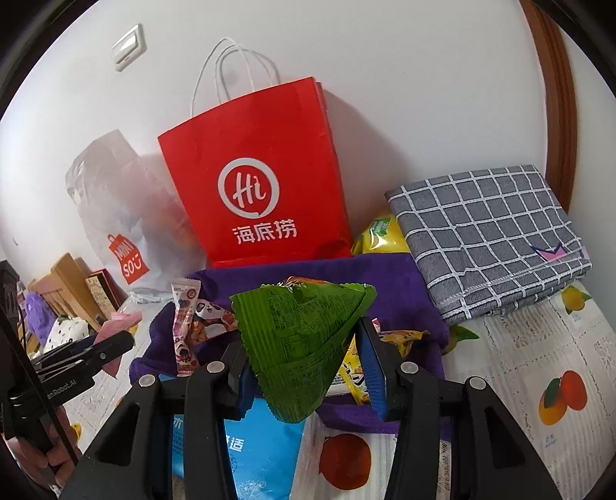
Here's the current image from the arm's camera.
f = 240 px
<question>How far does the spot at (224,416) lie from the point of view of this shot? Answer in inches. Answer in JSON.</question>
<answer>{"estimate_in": 2.5}</answer>
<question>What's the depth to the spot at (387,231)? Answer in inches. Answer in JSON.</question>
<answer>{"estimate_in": 12.8}</answer>
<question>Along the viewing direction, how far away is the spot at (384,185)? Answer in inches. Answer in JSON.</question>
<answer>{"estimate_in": 14.7}</answer>
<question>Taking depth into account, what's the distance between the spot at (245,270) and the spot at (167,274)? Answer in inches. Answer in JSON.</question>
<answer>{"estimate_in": 5.7}</answer>
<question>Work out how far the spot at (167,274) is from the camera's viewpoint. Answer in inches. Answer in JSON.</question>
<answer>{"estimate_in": 13.8}</answer>
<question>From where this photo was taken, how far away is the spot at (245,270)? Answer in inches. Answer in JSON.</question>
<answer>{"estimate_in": 13.9}</answer>
